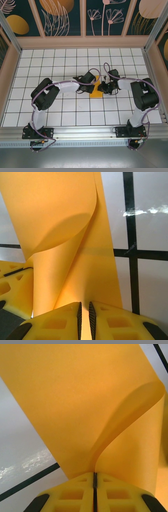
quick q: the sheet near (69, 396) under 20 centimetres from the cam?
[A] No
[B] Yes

B

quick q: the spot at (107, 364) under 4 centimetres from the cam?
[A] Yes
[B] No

B

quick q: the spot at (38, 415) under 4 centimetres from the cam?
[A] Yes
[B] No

B

